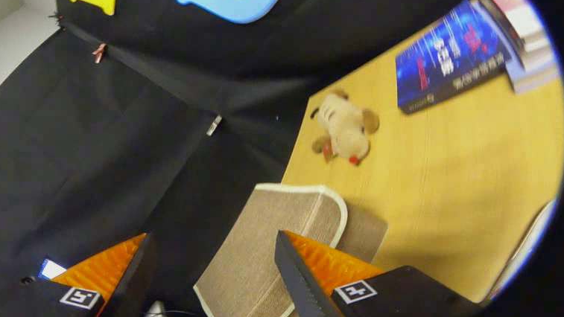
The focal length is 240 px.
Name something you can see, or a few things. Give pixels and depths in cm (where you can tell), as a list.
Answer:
- plush toy dog [346, 126]: 56.1 cm
- woven storage box [270, 254]
- wooden table [478, 195]

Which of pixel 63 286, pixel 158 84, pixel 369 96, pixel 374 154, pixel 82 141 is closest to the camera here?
pixel 63 286

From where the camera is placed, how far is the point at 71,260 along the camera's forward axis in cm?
62.1

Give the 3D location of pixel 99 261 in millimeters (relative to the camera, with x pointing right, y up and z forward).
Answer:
(-86, -64, 88)

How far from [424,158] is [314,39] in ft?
1.73

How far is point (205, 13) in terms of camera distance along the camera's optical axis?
657 millimetres

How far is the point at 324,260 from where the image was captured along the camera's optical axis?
118 millimetres

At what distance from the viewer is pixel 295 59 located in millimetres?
780

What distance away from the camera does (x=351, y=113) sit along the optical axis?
564 mm

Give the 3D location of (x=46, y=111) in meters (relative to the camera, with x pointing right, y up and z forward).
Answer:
(-1.067, 0.233, 0.716)

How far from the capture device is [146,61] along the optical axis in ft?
3.12

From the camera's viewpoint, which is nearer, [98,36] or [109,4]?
[109,4]

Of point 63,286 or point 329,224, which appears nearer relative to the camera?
point 63,286

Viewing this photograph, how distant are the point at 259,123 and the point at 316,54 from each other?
486mm

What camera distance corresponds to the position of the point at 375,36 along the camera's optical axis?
23.59 inches

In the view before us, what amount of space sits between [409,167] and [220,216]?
80.5 cm

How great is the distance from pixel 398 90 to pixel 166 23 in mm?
845

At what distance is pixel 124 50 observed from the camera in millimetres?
924
